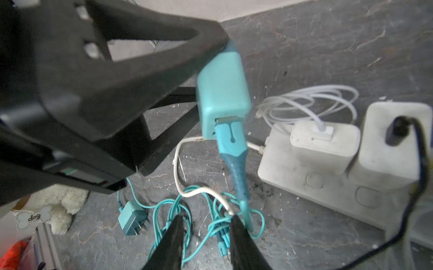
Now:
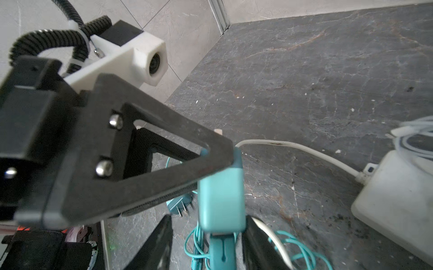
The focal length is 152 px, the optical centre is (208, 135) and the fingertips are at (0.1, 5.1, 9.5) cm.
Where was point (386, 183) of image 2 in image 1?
[273, 150]
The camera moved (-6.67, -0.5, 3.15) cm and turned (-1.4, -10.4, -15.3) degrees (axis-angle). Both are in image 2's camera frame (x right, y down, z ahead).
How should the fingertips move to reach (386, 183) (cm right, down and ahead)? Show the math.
In image 1: (273, 150)
Lens distortion: small
Without the rotation = (273, 150) rotated by (1.4, 10.4, 15.3) degrees = (301, 170)
Parallax in x = 301 - 386 = -85 px
Pixels from centre = 301 - 208 = 93 px
Depth = (focal length * move right - pixels from centre * move ahead) / parallax = (152 * (-6.67) - 93 * 3.15) / (-85) = (-1013.84 - 292.95) / (-85) = -1306.79 / (-85) = 15.4 cm
Right of the camera ~ 18.1 cm
Down from the camera ~ 4.6 cm
Offset = (right, down, depth) - fingertips = (18.1, 4.6, 15.4) - (0.1, 5.1, 9.5) = (18.0, -0.5, 5.9) cm
Is that point where the fingertips would close? no
